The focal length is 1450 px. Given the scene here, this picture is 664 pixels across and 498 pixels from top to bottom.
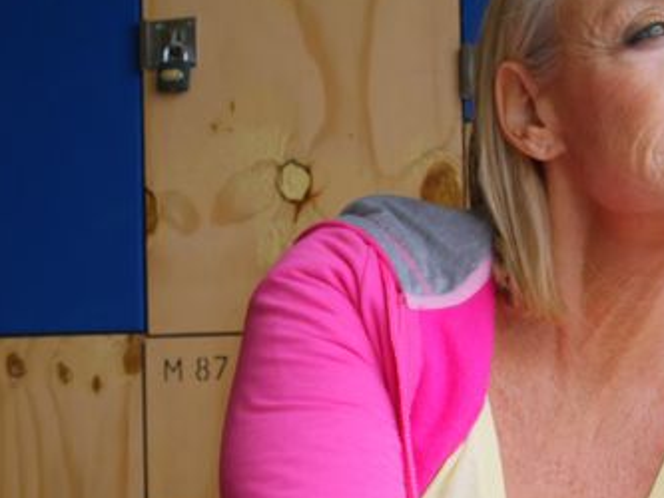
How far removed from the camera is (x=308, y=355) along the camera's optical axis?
1011 mm

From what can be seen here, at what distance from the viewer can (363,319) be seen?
106cm

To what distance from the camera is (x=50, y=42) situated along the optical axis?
93.3 inches

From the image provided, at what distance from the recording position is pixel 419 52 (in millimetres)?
2153

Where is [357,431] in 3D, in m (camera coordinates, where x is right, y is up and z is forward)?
(0.02, -0.12, 0.98)

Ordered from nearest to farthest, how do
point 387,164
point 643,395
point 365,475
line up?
point 365,475, point 643,395, point 387,164

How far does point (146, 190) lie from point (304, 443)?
1.38 metres

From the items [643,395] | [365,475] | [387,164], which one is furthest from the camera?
[387,164]

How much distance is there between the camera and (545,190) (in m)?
1.21

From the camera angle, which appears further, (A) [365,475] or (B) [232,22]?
(B) [232,22]

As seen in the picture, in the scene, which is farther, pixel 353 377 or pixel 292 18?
pixel 292 18

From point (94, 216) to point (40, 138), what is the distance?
0.16 metres

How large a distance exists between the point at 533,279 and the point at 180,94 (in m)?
1.22

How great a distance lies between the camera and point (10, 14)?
7.87 feet

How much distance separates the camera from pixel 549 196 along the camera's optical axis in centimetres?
121

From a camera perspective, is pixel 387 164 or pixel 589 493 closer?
pixel 589 493

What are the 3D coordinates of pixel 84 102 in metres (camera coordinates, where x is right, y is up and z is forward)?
(-0.39, 0.23, 2.34)

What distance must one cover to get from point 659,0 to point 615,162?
128mm

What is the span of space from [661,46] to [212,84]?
1241 mm

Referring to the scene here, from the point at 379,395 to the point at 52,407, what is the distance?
4.60 feet

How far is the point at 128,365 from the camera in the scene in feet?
7.49

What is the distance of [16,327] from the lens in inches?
93.1

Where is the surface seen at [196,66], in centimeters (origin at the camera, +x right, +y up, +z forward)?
(-21, 28, 228)
